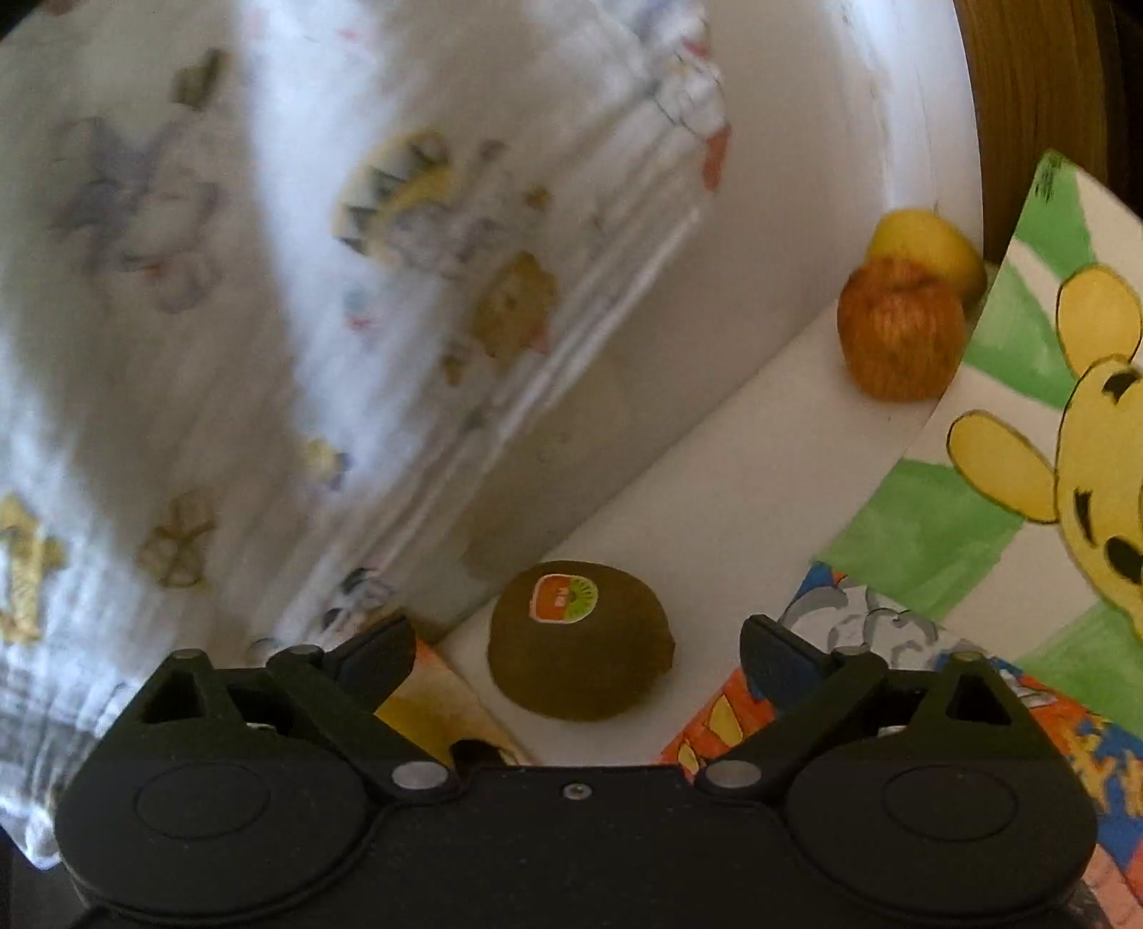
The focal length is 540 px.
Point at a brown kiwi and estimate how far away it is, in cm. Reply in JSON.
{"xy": [579, 640], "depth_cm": 15.9}
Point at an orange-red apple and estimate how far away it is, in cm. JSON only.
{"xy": [901, 329], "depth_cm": 18.1}
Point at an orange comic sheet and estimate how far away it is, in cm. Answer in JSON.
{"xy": [722, 722], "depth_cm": 16.2}
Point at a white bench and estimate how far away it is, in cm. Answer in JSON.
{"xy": [715, 487], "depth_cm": 22.4}
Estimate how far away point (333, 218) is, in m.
0.108
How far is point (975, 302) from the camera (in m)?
0.192
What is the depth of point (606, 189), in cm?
13.9
